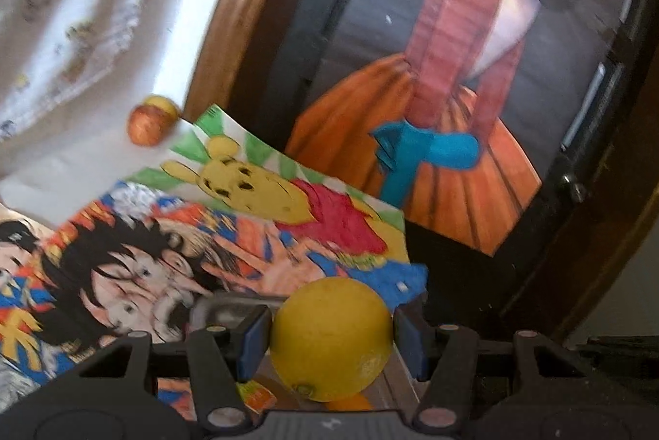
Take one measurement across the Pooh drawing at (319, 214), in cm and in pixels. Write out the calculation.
True size ≈ 31.5 cm
Edges: (208, 162), (407, 256)
Size in the image = √((407 - 208)² + (256 - 162)²) = 220 px
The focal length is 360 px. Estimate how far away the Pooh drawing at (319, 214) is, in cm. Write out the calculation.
Distance from the camera = focal length · true size / size in the image = 360 · 31.5 / 220 = 51.5 cm
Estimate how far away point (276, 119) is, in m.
0.774
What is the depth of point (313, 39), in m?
0.687
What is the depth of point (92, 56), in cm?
31.7
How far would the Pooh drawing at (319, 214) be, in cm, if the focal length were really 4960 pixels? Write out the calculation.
Distance from the camera = focal length · true size / size in the image = 4960 · 31.5 / 220 = 710.2 cm
